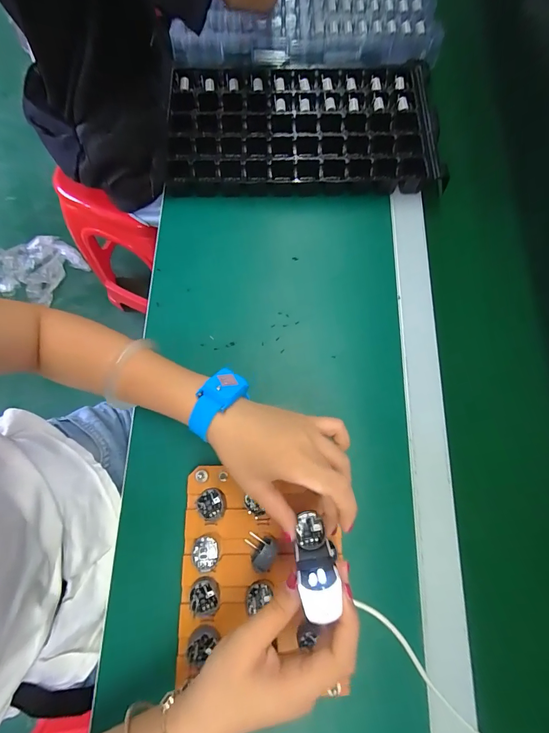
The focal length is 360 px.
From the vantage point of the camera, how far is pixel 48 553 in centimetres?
30.2

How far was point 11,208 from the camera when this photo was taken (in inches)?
49.54

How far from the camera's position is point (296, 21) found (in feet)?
1.650

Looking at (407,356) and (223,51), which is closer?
(407,356)

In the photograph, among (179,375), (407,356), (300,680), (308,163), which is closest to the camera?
(300,680)

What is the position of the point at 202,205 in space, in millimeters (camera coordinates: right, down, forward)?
(-93, -209, 463)

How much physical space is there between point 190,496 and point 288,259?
290mm

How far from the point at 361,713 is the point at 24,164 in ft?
5.475

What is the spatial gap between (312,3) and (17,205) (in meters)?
1.236

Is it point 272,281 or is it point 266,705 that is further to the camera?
point 272,281

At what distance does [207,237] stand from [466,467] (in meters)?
0.711

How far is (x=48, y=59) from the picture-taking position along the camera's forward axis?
1.646 ft

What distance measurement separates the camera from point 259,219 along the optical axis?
0.457 metres

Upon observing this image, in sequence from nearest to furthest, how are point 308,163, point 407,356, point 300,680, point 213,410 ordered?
point 300,680
point 213,410
point 407,356
point 308,163

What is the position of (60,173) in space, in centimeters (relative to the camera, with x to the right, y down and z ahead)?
(-42.5, -38.3, 70.9)

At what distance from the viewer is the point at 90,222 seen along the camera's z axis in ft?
2.610

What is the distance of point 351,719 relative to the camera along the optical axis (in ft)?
1.030

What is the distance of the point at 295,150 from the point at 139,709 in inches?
22.82

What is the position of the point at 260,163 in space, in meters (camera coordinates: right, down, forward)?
(-0.018, -0.258, 0.455)

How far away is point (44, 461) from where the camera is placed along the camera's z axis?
369 millimetres

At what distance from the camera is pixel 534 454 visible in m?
0.730

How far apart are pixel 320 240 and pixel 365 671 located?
0.449m

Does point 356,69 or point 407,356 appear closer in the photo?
point 407,356
